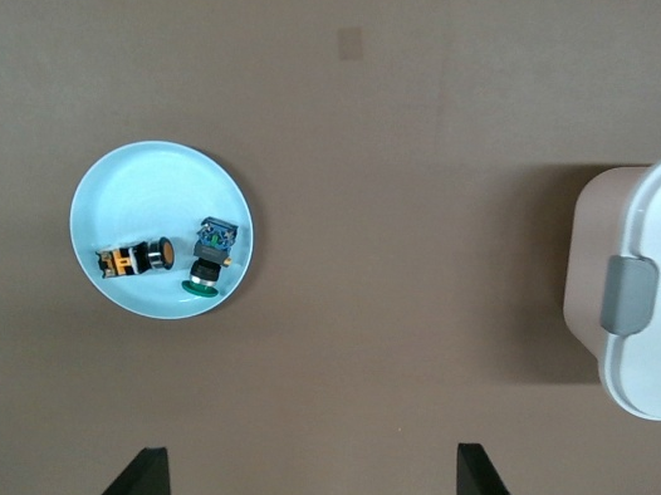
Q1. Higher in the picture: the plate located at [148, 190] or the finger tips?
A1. In the picture, the plate located at [148, 190] appears higher than the finger tips.

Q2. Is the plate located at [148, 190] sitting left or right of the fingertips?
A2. I'd say left.

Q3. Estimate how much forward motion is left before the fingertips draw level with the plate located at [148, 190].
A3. 35.0 cm in the pointing direction.

